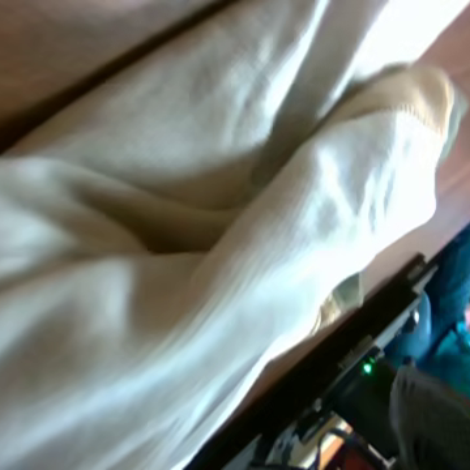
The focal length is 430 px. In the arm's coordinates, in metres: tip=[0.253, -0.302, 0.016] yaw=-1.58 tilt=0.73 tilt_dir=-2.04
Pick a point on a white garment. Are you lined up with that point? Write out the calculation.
White garment: pixel (42, 302)
Spot straight below the gripper: (185, 385)
Error right in the image: about -0.020 m
Error up in the image: about 0.037 m
Image right, in the arm's axes = (cos(yaw), sin(yaw)) = (cos(-1.58), sin(-1.58)) = (-0.009, -1.000)
Image up, in the arm's axes = (-sin(yaw), cos(yaw)) = (1.000, -0.009)
Move = error right * image right + error up * image up = -0.020 * (-0.009, -1.000) + 0.037 * (1.000, -0.009) = (0.037, 0.020) m
Target = tip + move = (0.253, -0.302) + (0.037, 0.020) = (0.290, -0.282) m
Distance to move = sqrt(0.037^2 + 0.020^2) = 0.042 m
Lined up (within 0.02 m)? 0.042 >= 0.02, so no
